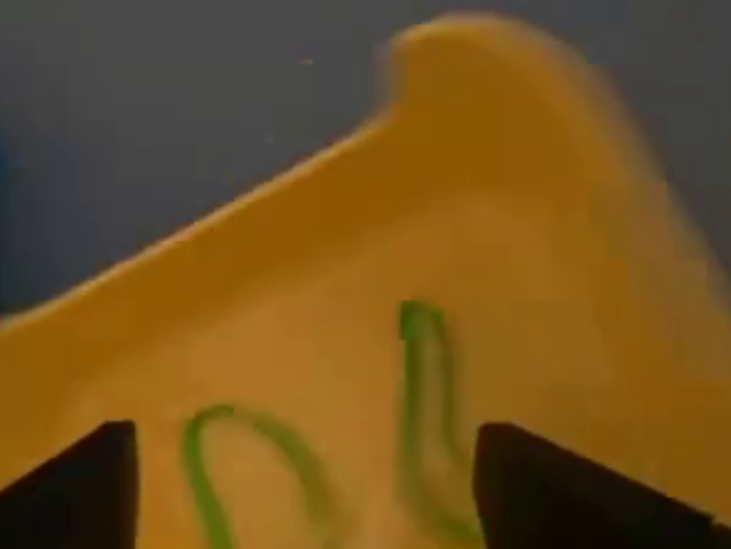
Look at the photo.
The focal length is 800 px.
(1) Say which is more distant from the camera: pixel <13, 25> or pixel <161, 513>. Answer in a sentence.
Solution: Of pixel <13, 25> and pixel <161, 513>, the more remote from the camera is pixel <13, 25>.
(2) Could you estimate how far the yellow basket located at <555, 237> is from the camera? Answer in a sentence. If something is missing from the image, reply "unknown".
Solution: Measured from the camera, the yellow basket located at <555, 237> is 0.238 metres away.
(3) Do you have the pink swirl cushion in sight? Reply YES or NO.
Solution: NO
(4) Estimate how far from the lens pixel <338, 198> is. Tell me briefly.
Solution: Pixel <338, 198> appears at a camera distance of 0.234 metres.
